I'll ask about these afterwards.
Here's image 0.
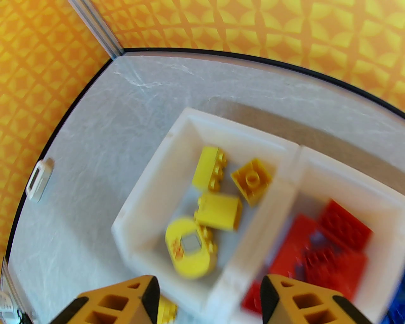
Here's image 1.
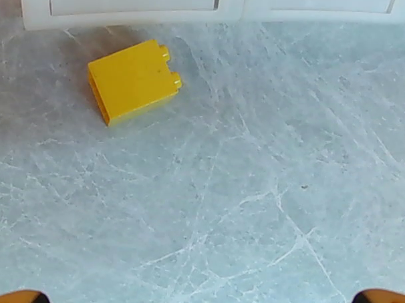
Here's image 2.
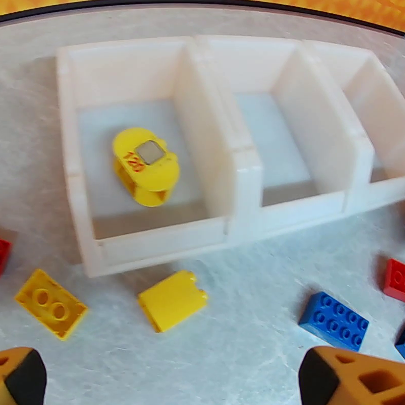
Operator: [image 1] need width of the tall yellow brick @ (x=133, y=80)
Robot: 4.2cm
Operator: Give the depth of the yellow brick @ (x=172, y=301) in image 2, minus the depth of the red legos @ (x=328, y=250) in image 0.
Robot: 6.2cm
